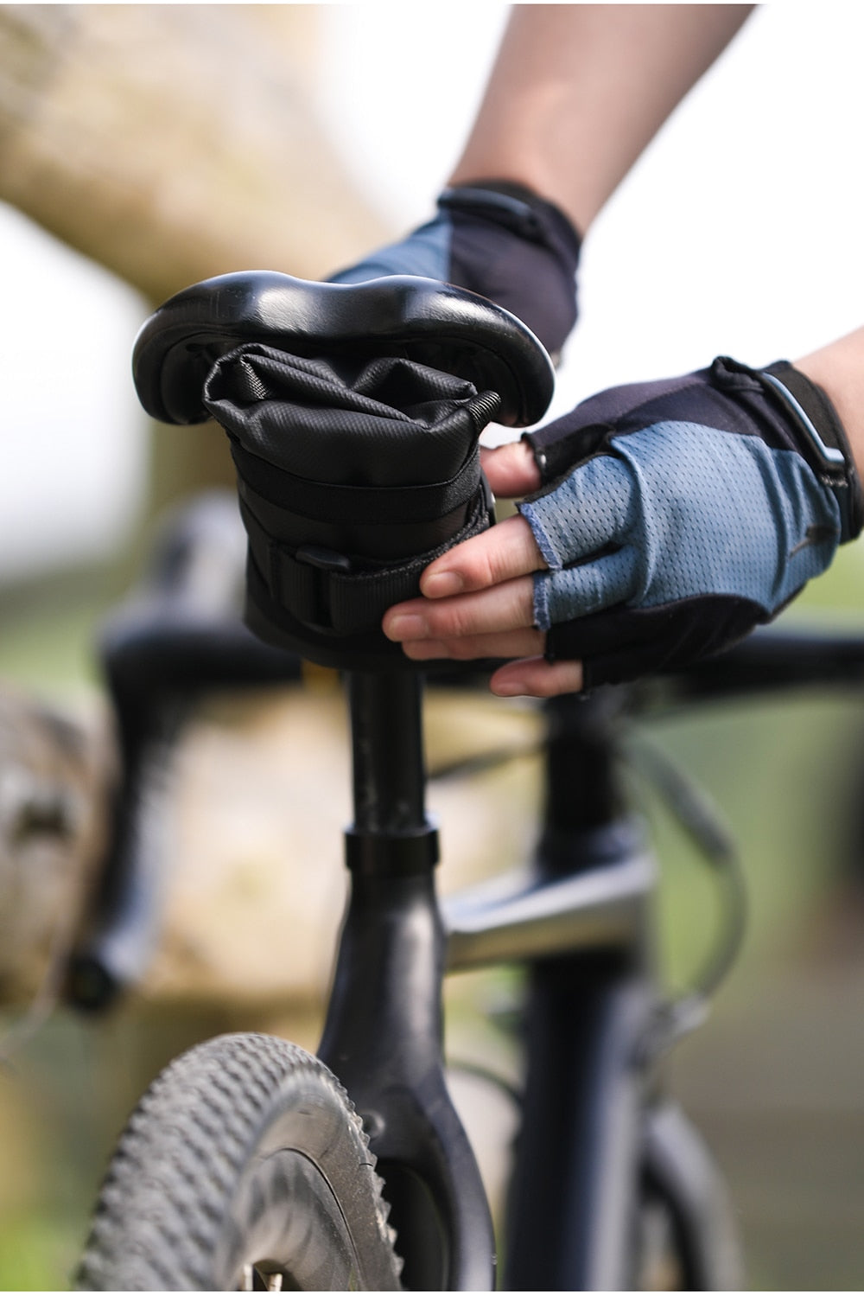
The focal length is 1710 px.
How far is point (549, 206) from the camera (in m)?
0.775
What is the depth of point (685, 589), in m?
0.632
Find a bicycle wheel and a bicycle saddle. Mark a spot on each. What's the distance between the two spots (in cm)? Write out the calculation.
Bicycle wheel: at (241, 1182), depth ≈ 52.6 cm
Bicycle saddle: at (334, 333), depth ≈ 58.9 cm
Offset in the image plane ≈ 27.4 cm
Depth offset = 58.9 − 52.6 = 6.3 cm
Distance = √(offset in the image plane² + depth offset²) = √(27.4² + 6.3²) = 28.1 cm
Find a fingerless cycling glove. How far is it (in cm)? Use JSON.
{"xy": [492, 256], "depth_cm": 74.9}
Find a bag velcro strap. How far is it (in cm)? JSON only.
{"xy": [355, 496], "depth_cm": 60.1}
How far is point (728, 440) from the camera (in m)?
0.638
